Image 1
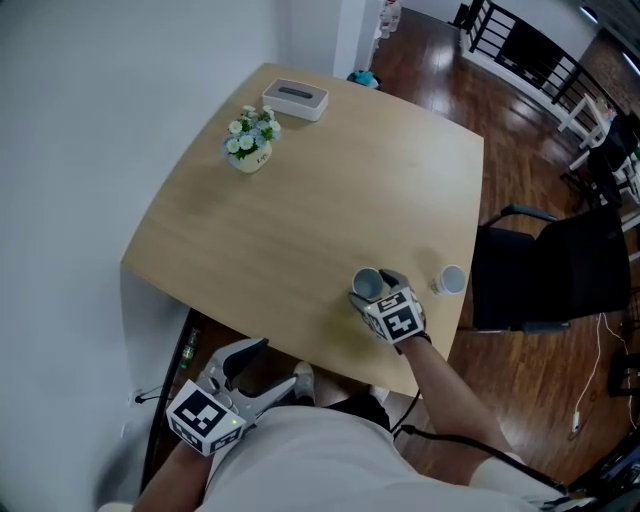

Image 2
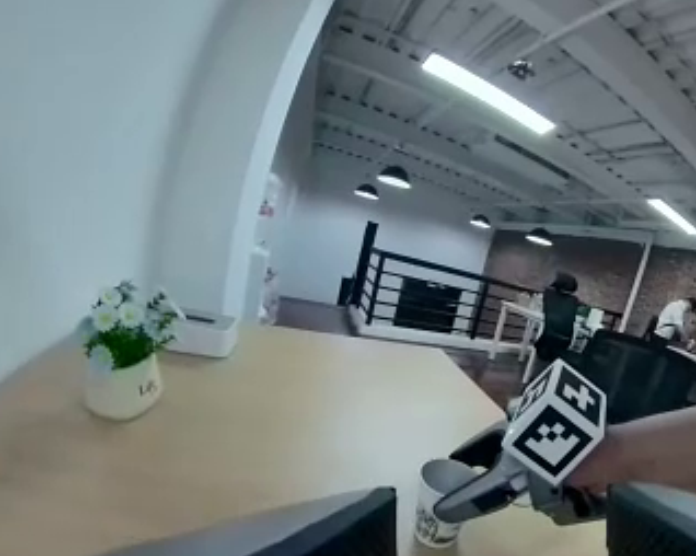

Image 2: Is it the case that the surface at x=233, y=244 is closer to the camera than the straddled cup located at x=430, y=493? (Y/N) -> N
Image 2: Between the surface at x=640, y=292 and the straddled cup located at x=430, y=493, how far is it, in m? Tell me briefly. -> Close to 4.99 metres.
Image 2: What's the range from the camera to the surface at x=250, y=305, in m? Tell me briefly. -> I'd estimate 2.11 metres.
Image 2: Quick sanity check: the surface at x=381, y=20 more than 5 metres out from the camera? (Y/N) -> N
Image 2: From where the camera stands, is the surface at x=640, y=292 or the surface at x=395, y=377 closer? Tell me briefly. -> The surface at x=395, y=377 is in front.
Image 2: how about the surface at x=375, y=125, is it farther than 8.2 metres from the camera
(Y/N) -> N
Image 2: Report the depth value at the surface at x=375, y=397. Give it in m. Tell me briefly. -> That's 0.71 metres.
